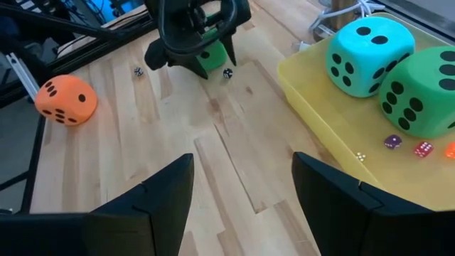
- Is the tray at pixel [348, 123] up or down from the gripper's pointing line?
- Down.
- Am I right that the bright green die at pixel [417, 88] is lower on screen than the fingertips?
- No.
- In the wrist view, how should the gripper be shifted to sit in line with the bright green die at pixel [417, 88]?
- Right: 196 mm, up: 8 mm.
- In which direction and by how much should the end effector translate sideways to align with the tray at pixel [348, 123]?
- Right: 165 mm.
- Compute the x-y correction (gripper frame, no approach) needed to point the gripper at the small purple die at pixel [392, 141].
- Right: 199 mm, down: 63 mm.
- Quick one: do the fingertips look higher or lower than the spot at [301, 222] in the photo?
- Higher.
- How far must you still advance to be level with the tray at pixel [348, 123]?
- 219 mm.
